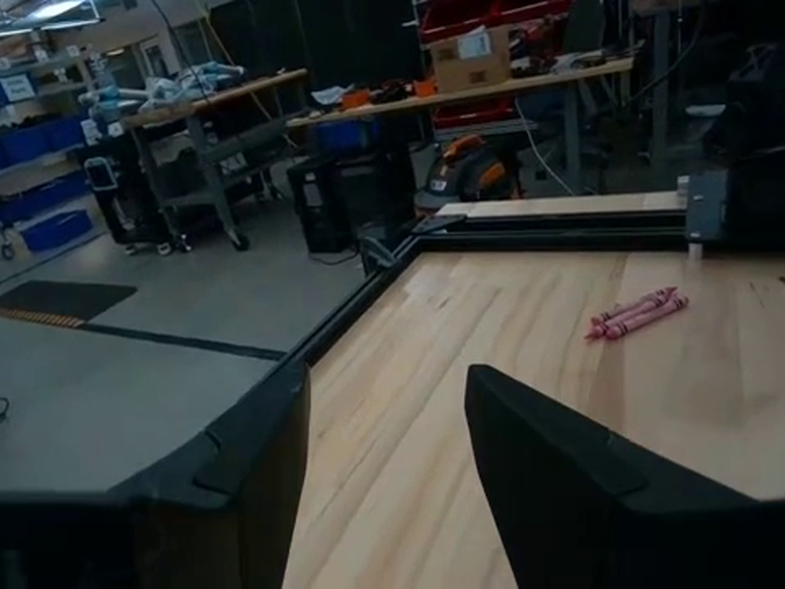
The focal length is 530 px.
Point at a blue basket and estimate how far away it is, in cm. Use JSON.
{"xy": [64, 226], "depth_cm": 459.9}
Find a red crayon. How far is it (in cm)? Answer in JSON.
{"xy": [677, 303], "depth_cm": 45.9}
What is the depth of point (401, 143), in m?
3.112
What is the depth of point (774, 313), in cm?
42.0
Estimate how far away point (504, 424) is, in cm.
8.7
